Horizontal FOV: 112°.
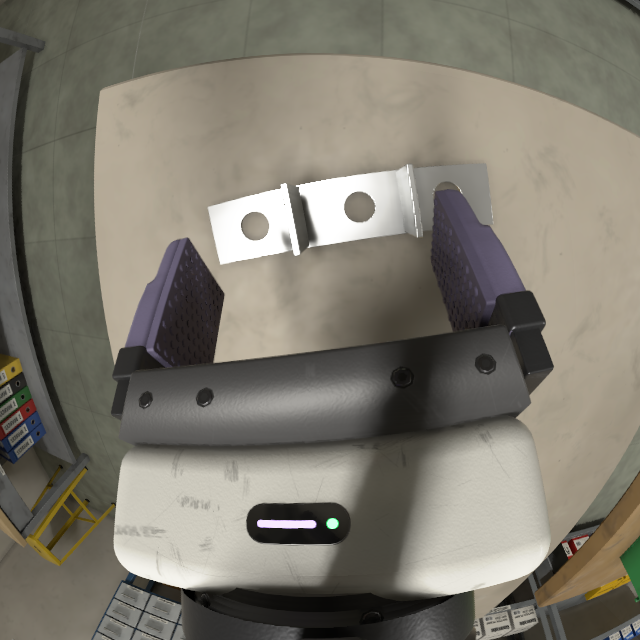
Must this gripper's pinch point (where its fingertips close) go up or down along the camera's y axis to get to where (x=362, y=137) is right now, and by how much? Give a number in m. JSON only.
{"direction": "up", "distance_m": 0.094}

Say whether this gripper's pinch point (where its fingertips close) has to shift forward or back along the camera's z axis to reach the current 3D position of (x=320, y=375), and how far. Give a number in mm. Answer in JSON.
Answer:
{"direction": "back", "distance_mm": 61}

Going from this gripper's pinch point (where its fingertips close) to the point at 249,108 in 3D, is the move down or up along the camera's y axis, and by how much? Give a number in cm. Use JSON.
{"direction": "up", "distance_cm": 12.0}

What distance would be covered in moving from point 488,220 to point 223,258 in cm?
19.4

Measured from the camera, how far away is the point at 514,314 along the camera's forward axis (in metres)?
0.070

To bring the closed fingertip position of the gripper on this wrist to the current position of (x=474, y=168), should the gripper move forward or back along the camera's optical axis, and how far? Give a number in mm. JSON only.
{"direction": "forward", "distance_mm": 63}

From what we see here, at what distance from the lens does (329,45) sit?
777 millimetres

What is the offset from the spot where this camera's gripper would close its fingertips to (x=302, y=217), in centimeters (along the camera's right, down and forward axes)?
(-1.0, -3.7, 7.8)

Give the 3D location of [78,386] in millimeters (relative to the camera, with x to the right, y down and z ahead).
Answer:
(-1257, 346, 1349)

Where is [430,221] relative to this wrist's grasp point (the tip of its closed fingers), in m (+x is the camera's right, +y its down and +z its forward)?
(0.078, -0.038, 0.080)

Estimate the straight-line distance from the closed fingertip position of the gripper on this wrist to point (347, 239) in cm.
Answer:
9.6

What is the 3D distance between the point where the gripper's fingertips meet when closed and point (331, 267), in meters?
0.102

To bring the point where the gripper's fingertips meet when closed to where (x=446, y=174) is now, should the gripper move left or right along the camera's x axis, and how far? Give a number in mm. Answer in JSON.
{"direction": "right", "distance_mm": 88}

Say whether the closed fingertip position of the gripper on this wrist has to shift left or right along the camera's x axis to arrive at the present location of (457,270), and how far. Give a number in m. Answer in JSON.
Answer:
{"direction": "right", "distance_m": 0.045}

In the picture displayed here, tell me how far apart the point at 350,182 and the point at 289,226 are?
2.41 inches

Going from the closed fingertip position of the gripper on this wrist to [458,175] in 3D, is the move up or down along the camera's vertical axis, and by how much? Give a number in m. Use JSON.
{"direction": "up", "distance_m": 0.069}

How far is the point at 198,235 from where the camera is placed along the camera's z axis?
22.9 cm

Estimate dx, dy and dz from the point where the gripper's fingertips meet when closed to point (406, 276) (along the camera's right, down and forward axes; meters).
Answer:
(0.064, -0.001, 0.098)

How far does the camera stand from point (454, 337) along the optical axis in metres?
0.065

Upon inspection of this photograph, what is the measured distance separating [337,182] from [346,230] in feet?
0.110
